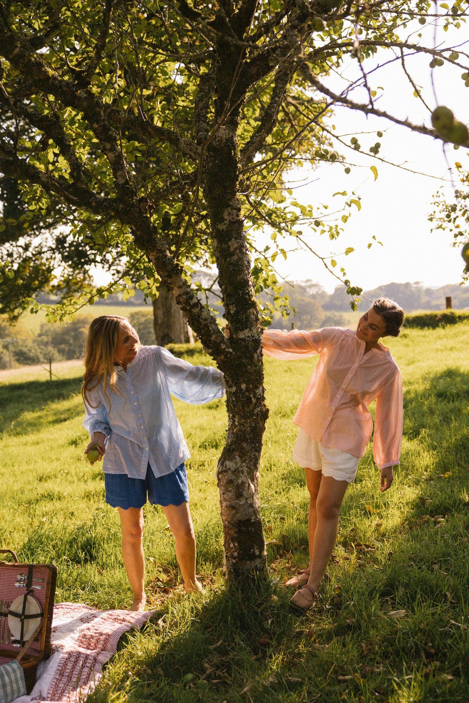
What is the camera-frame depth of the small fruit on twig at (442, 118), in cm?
88.8
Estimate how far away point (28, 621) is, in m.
2.850
